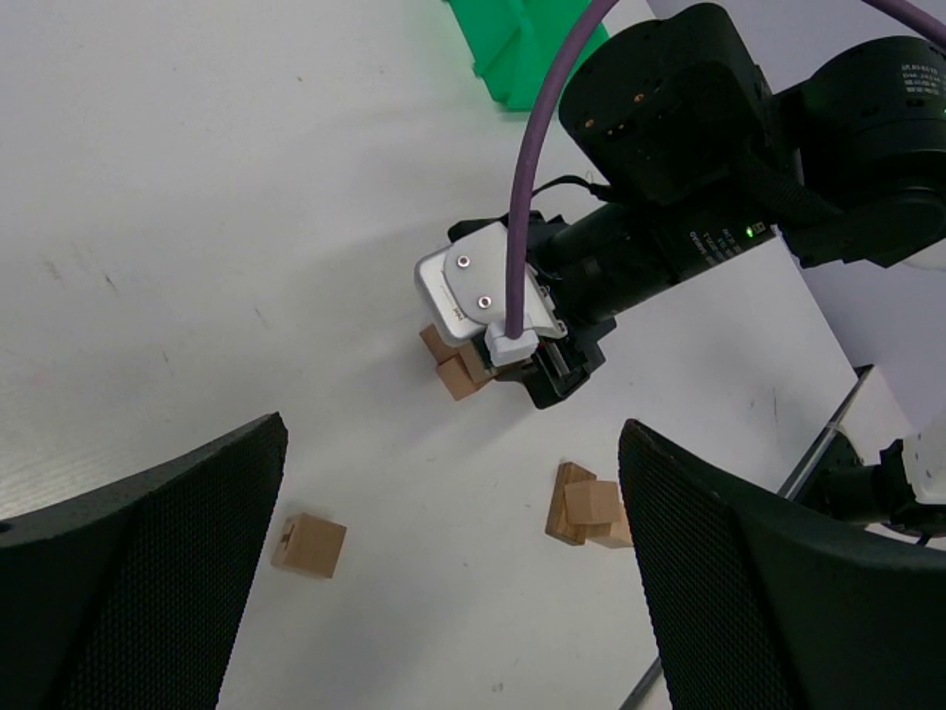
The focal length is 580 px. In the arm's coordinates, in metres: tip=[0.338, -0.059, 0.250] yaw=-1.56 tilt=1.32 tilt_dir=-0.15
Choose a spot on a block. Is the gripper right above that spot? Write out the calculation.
Block: at (311, 543)
Where the gripper would land: (255, 522)
Gap right in the picture ~ 0.027 m
Gap up in the picture ~ -0.012 m
Picture right, in the arm's axes = (cos(yaw), sin(yaw)) = (cos(-1.56), sin(-1.56)) = (0.011, -1.000)
Picture up, in the arm's axes = (-sin(yaw), cos(yaw)) = (1.000, 0.011)
Move = gap right * picture right + gap up * picture up = 0.027 * (0.011, -1.000) + (-0.012) * (1.000, 0.011) = (-0.012, -0.027) m
New position = tip + move = (0.338, -0.059) + (-0.012, -0.027) = (0.326, -0.086) m
Distance to move = sqrt((-0.012)**2 + (-0.027)**2) = 0.030 m
Lined up (within 0.02 m)? 0.030 >= 0.02, so no
